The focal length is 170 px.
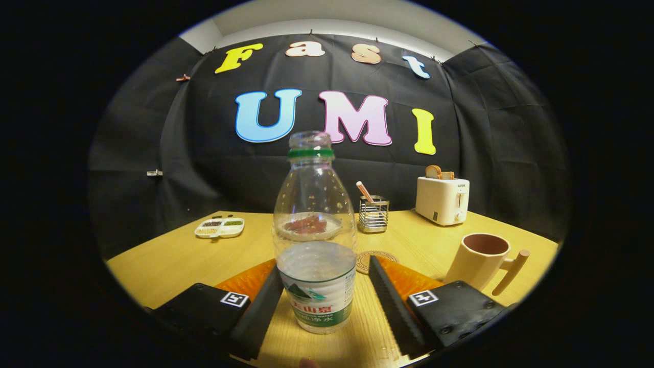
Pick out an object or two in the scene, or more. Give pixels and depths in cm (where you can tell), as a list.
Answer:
- beige cup [480, 261]
- white toaster [443, 201]: 42.2 cm
- wire holder [374, 215]
- wooden table [169, 261]
- clear plastic bottle [315, 239]
- round cork coaster [365, 259]: 28.4 cm

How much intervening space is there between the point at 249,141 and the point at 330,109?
0.378 m

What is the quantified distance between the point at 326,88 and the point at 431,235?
780 mm

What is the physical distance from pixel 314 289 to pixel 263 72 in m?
0.957

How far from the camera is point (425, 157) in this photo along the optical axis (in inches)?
29.83

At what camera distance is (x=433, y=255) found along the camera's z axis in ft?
0.902

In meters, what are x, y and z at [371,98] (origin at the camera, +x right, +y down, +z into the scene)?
(0.189, -0.501, 0.669)

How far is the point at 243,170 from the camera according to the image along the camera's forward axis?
62.2 centimetres

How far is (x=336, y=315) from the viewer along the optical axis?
103mm

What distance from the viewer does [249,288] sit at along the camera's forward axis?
0.275 feet

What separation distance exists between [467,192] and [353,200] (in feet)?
1.472

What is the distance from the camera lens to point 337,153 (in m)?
0.666

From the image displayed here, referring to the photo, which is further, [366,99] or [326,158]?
[366,99]

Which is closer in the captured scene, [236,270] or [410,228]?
[236,270]

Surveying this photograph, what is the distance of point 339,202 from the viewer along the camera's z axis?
0.102 m

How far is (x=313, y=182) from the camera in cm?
9.8

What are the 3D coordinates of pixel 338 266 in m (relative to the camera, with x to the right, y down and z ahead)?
(0.004, 0.056, 0.097)

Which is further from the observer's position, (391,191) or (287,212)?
(391,191)
